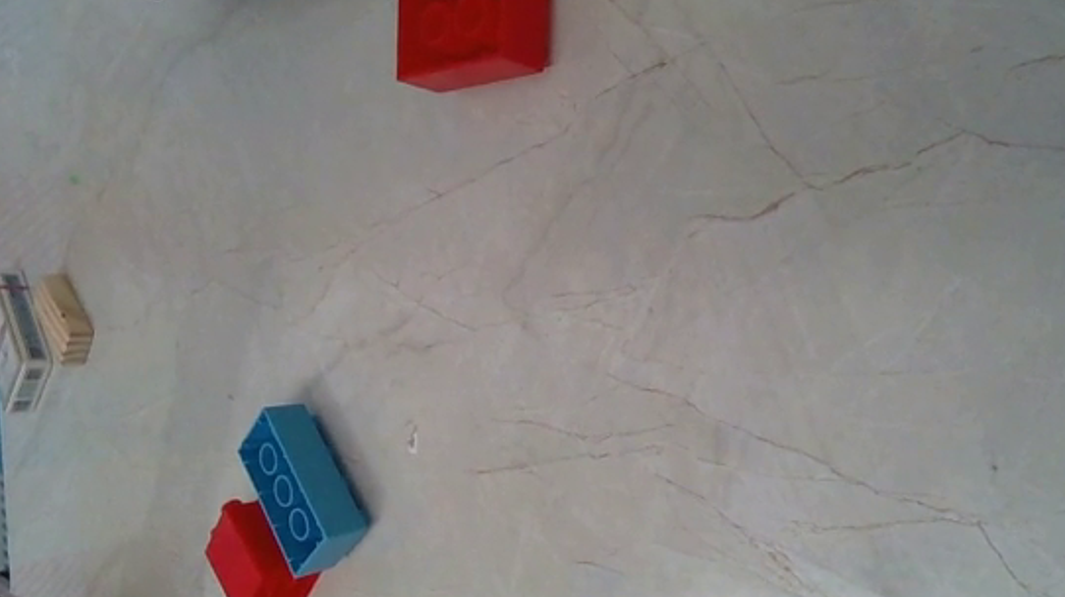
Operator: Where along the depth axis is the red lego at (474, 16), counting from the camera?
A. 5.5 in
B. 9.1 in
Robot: B
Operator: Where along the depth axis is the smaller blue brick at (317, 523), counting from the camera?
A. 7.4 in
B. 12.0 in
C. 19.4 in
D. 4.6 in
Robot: B
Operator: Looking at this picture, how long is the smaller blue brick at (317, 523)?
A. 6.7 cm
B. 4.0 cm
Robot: A
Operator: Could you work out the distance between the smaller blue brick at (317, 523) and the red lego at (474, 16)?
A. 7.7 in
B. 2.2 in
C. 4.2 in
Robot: A
